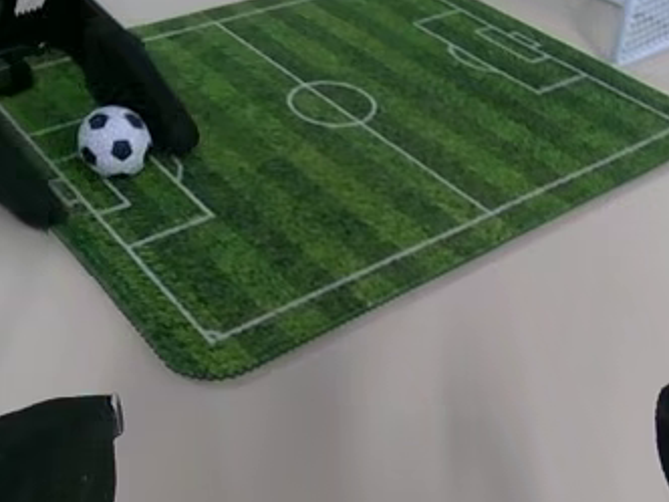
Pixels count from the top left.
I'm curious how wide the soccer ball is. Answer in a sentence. My estimate is 2.2 centimetres.
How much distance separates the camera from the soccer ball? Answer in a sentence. That's 24.9 centimetres.
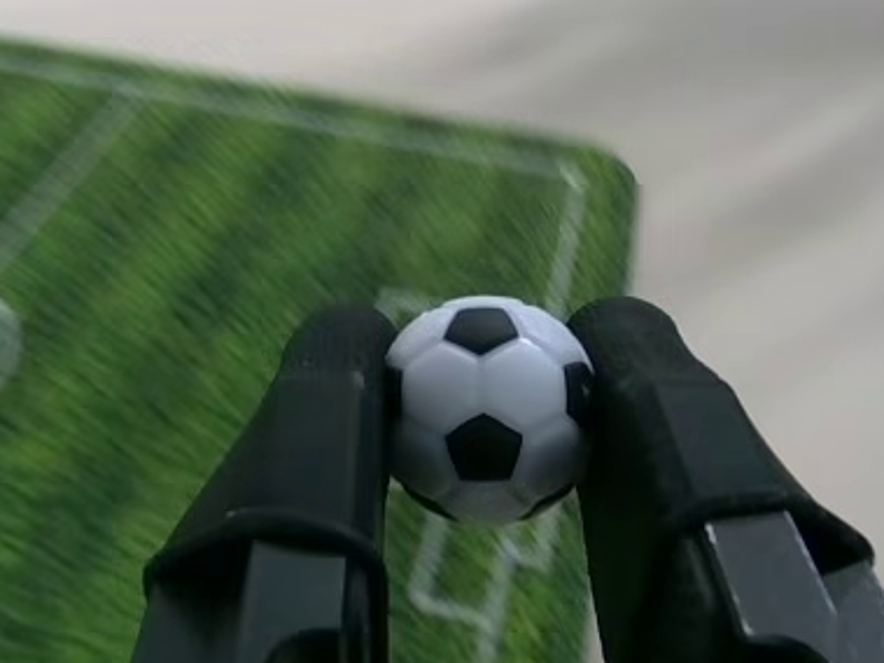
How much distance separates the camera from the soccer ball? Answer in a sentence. That's 8.6 centimetres.
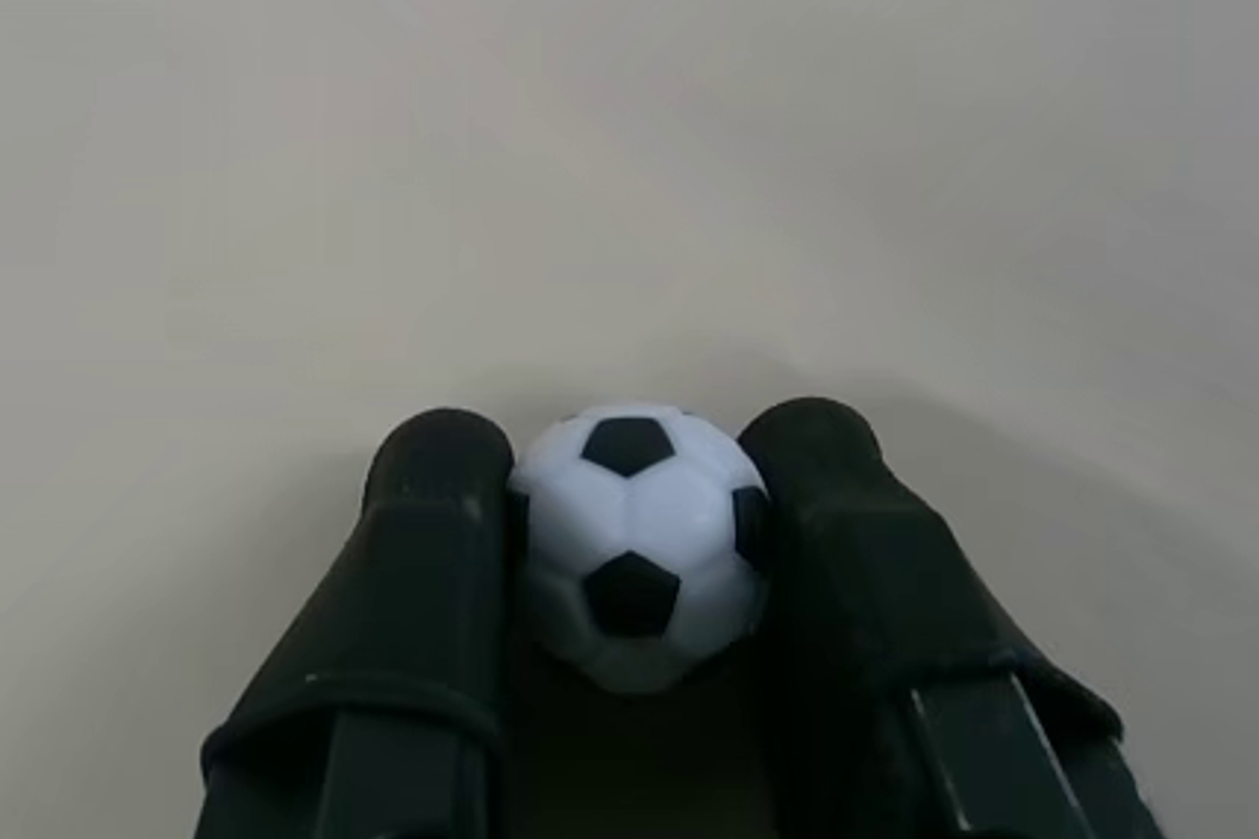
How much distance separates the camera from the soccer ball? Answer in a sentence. That's 7.9 centimetres.
